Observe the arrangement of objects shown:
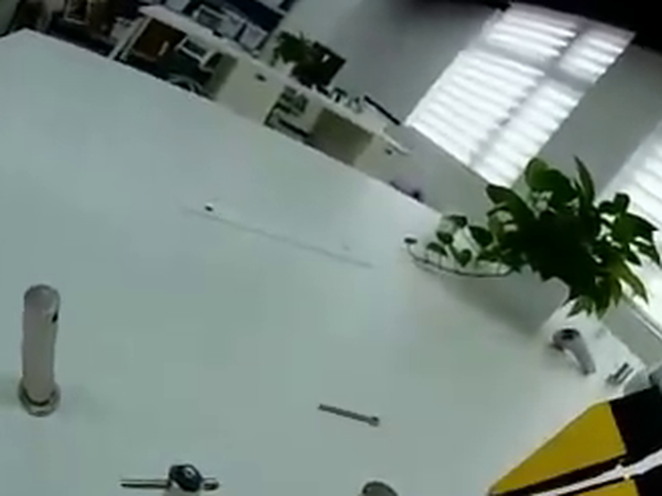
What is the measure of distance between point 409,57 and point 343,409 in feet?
17.25

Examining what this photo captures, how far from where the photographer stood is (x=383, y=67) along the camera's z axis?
5.21 meters

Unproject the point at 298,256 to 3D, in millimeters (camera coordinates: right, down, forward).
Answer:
(-40, 9, 520)

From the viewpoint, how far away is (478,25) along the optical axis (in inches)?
163.84

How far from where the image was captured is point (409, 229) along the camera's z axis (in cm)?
97.9

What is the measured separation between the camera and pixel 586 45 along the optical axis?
294.2 cm

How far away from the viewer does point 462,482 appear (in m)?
0.29

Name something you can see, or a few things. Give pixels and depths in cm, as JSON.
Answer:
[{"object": "loose cotter pin", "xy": [347, 418], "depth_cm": 30.5}]

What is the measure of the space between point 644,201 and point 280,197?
2492 millimetres

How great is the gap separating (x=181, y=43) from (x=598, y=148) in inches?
163.03

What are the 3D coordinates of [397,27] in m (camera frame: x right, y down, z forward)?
(0.672, -3.048, 5.323)

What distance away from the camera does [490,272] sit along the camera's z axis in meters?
0.86

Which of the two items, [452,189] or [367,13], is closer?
[452,189]

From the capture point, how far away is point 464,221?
88.6 cm

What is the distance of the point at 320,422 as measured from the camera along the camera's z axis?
288 millimetres

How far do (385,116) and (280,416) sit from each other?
400.4 centimetres

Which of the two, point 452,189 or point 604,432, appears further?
point 452,189

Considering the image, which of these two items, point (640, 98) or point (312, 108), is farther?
point (312, 108)
